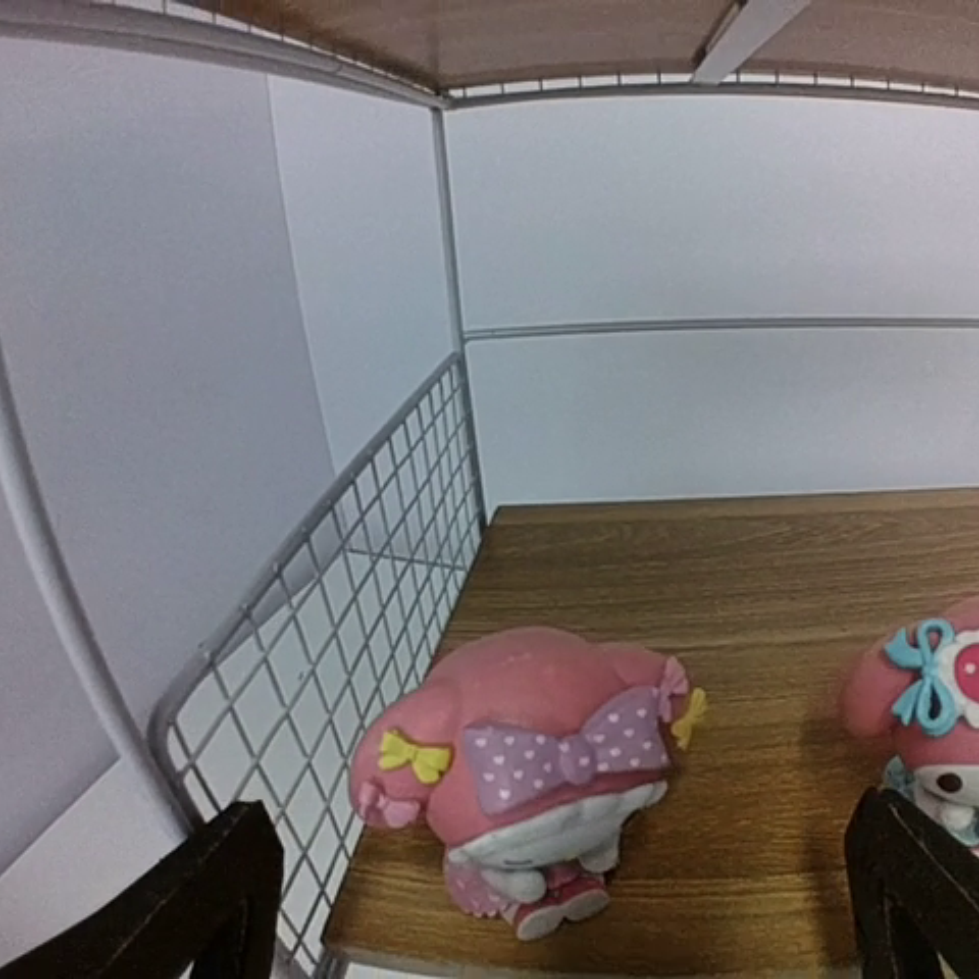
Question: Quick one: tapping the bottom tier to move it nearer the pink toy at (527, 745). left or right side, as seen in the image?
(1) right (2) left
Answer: (1)

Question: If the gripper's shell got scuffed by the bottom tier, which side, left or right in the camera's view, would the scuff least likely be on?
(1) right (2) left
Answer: (2)

